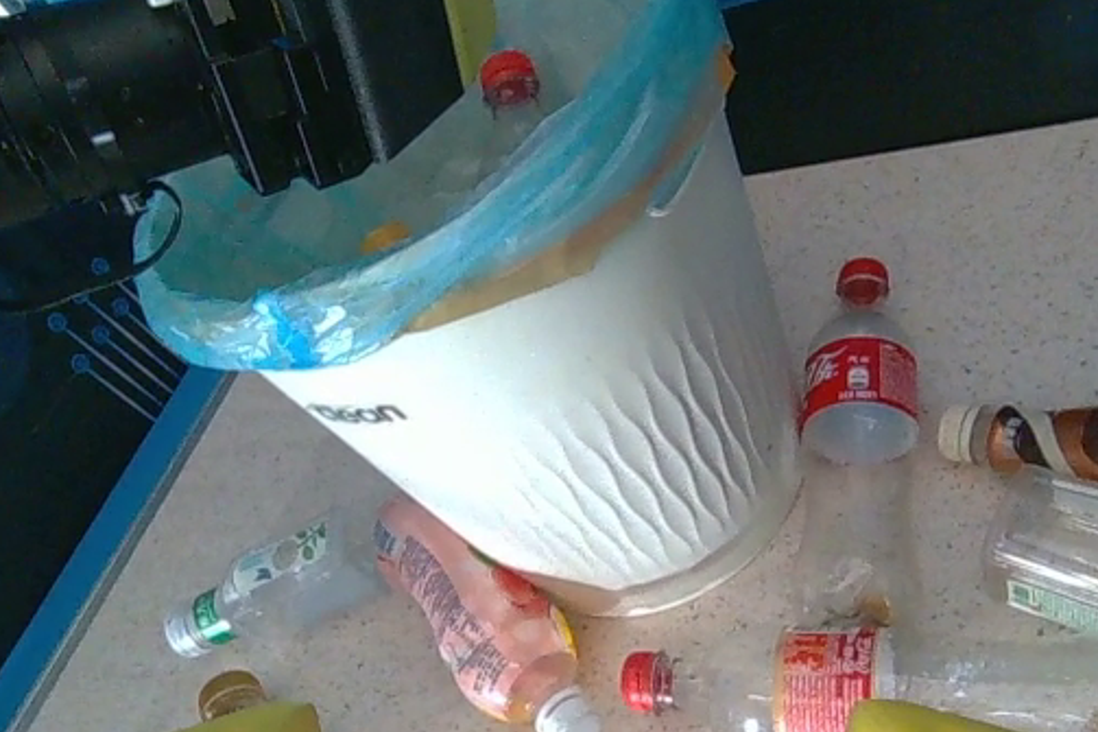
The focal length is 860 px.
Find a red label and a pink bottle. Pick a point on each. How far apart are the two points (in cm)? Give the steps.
Red label: pixel (854, 368), depth ≈ 46.5 cm
Pink bottle: pixel (505, 641), depth ≈ 45.2 cm
Offset across the image ≈ 23.9 cm
Depth offset = 46.5 - 45.2 = 1.3 cm
Total distance = √(offset across the image² + depth offset²) = √(23.9² + 1.3²) = 23.9 cm
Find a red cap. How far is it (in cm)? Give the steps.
Position in the image: (509, 79)
Opposite edges: (505, 50), (513, 104)
Size in pixels = √((513 - 505)² + (104 - 50)²) = 55 px
Actual size ≈ 2.8 cm
Depth = focal length × actual size / size in pixels = 860 × 2.8 / 55 = 43.8 cm
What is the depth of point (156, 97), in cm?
25.8
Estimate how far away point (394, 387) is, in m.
0.323
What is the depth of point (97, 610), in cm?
73.3
